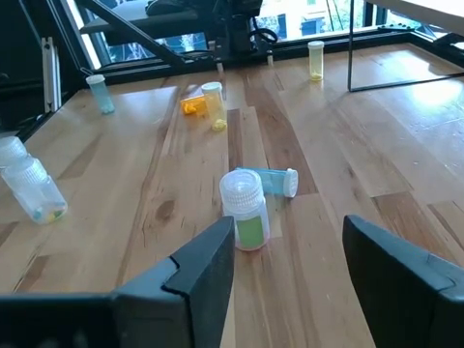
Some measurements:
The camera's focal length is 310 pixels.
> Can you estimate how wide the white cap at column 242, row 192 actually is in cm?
3.2 cm.
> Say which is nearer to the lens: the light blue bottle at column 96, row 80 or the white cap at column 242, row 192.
The white cap.
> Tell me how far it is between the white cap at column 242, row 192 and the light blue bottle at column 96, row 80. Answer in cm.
43.6 cm.
